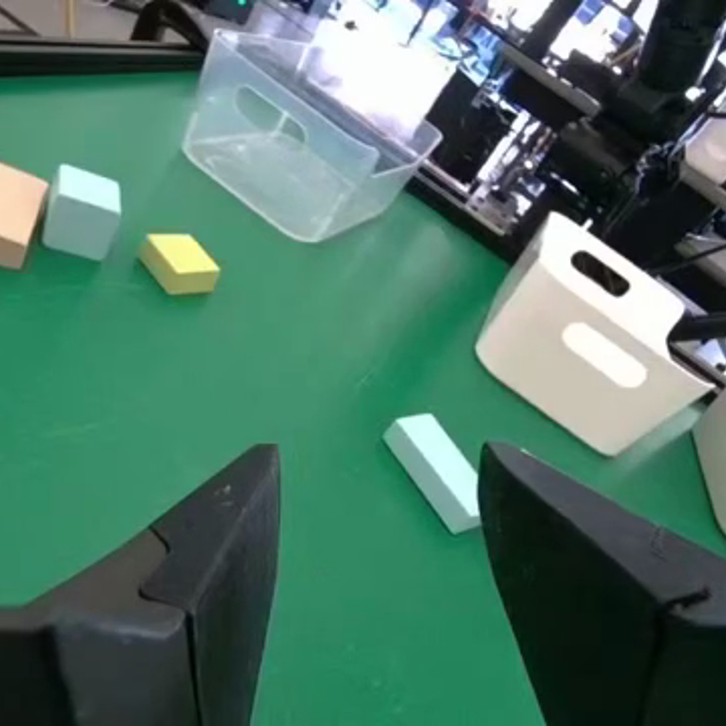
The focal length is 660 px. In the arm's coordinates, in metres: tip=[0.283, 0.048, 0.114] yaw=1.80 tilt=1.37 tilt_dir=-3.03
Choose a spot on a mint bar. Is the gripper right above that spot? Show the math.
Mint bar: at (434, 468)
Where the gripper would land: below the image
Error right in the image ~ 0.109 m
Error up in the image ~ 0.159 m
Image right, in the arm's axes = (cos(yaw), sin(yaw)) = (cos(1.80), sin(1.80)) = (-0.227, 0.974)
Image up, in the arm's axes = (-sin(yaw), cos(yaw)) = (-0.974, -0.227)
Move = error right * image right + error up * image up = 0.109 * (-0.227, 0.974) + 0.159 * (-0.974, -0.227) = (-0.180, 0.070) m
Goal = tip + move = (0.283, 0.048) + (-0.180, 0.070) = (0.103, 0.118) m
Distance to move = sqrt((-0.180)**2 + 0.070**2) = 0.193 m
Lined up (within 0.02 m)? 0.193 >= 0.02, so no
